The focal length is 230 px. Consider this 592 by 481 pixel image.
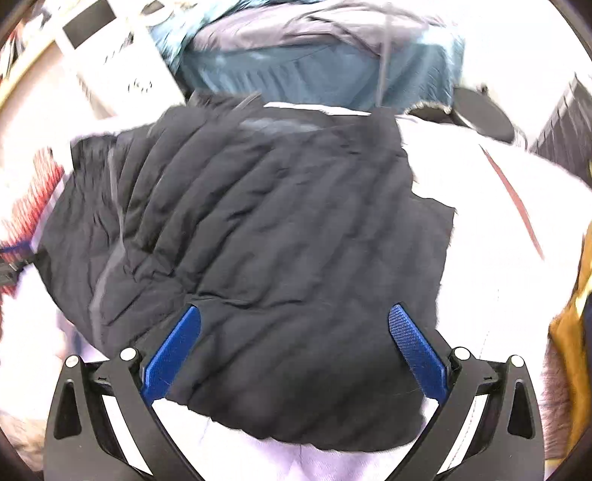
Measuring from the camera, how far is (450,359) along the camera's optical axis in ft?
0.205

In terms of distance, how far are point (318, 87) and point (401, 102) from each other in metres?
0.288

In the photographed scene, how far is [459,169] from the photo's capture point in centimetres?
21.3

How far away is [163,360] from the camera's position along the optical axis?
6.7 centimetres

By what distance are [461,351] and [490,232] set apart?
18.5 cm

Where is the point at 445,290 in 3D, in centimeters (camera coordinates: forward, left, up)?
(16.8, -12.9, -4.3)

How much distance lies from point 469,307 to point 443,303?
0.095 ft

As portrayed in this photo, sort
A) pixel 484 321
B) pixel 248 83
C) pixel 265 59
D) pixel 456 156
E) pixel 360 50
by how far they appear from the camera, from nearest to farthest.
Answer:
pixel 484 321 → pixel 456 156 → pixel 360 50 → pixel 265 59 → pixel 248 83

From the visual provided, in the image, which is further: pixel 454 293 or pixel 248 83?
pixel 248 83

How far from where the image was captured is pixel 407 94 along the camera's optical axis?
583 mm

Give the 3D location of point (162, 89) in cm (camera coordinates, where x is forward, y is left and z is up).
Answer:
(90.0, 71.5, 80.7)

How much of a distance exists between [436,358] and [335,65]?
0.742m

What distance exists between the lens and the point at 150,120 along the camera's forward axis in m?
0.953

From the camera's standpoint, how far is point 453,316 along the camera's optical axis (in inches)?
6.21

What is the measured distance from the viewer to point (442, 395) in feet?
0.172

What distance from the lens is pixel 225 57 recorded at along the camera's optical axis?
0.829 m

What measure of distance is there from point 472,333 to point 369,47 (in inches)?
25.50

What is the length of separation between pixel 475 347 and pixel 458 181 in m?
0.173

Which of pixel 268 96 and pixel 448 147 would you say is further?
pixel 268 96

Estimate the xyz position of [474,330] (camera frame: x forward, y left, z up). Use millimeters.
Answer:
(147, -155, -79)

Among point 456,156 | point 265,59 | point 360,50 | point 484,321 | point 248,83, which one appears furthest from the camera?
point 248,83

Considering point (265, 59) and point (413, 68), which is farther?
point (265, 59)

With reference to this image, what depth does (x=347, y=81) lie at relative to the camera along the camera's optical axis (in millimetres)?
583
